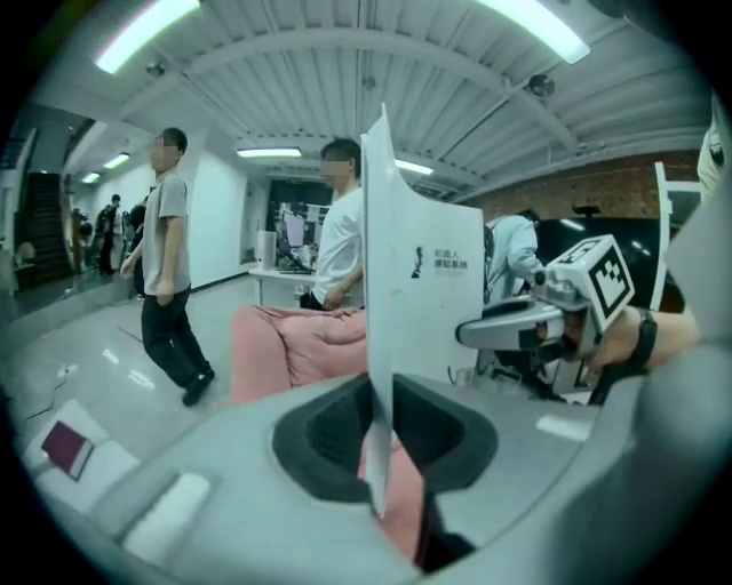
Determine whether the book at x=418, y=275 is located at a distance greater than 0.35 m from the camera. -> No
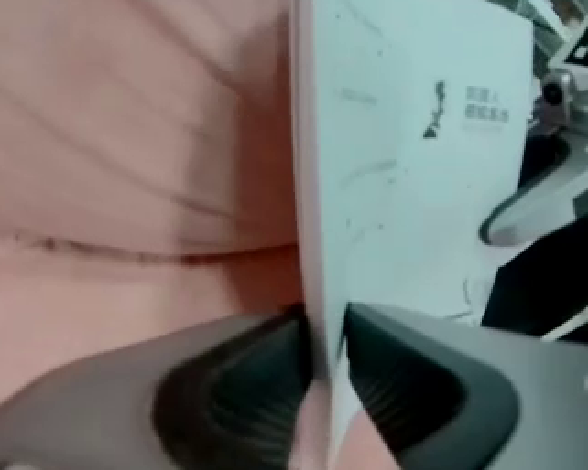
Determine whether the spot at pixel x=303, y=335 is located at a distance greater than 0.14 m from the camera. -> No
